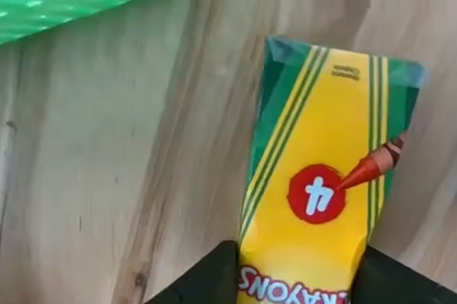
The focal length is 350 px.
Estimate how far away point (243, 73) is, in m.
0.09
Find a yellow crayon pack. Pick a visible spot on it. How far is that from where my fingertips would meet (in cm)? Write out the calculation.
Where the fingertips would meet: at (290, 259), depth ≈ 11.0 cm
Yellow crayon pack: at (338, 93), depth ≈ 8.1 cm
Ahead = object depth - fingertip depth = 8.1 - 11.0 = -2.9 cm
Right of the fingertips ≈ 0.8 cm
Down from the fingertips ≈ -4.3 cm
Total distance = √(ahead² + right² + down²) = √((-2.9)² + 0.8² + (-4.3)²) = 5.2 cm
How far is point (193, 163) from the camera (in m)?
0.10
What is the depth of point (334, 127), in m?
0.08
